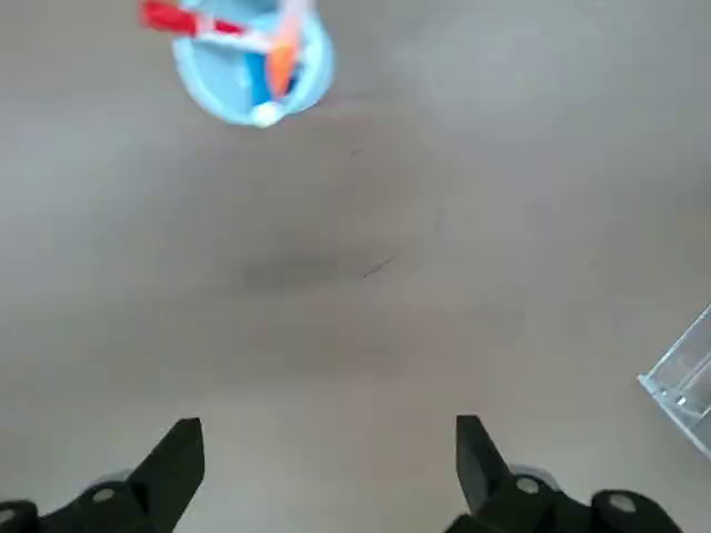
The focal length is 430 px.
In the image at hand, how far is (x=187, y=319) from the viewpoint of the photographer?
46.9 cm

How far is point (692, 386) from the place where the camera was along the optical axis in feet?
1.419

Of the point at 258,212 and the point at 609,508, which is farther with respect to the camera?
the point at 258,212

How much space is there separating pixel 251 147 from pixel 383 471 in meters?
0.400

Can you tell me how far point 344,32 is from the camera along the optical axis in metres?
0.351

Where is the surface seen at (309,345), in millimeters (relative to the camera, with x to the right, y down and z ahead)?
(-51, 84, 464)

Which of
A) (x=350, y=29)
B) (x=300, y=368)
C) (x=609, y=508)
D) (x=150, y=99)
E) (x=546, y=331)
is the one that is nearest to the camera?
(x=609, y=508)

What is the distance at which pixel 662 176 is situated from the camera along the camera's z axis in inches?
14.36

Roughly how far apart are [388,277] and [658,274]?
0.822 feet

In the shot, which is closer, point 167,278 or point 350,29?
point 350,29

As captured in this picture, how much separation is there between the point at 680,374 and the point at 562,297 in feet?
0.493

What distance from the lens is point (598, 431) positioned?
0.465 m

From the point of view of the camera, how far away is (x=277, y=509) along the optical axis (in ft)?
1.844

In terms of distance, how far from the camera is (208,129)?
392 millimetres

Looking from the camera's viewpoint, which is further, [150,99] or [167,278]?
[167,278]

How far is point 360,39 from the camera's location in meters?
0.352

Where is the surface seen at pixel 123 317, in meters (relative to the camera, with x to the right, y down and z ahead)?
(-0.260, 0.054, 0.477)

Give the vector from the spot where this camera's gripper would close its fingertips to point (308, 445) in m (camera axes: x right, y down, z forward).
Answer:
(-0.050, 0.159, 0.360)

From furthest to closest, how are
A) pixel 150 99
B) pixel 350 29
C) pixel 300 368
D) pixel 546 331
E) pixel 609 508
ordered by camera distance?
pixel 300 368
pixel 546 331
pixel 150 99
pixel 350 29
pixel 609 508

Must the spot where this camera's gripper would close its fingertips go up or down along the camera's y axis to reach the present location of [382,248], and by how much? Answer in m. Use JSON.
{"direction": "up", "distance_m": 0.074}

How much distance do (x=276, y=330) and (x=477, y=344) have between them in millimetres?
212

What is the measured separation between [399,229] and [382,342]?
4.91 inches

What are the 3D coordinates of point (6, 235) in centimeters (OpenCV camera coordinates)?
(-37.4, -3.5, 45.5)

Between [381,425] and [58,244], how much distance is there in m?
0.404

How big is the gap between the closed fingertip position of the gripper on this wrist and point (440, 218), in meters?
0.277

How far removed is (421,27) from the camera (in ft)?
1.128

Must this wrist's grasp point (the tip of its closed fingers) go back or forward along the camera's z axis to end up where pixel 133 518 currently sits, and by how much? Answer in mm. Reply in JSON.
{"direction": "back", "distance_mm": 71}
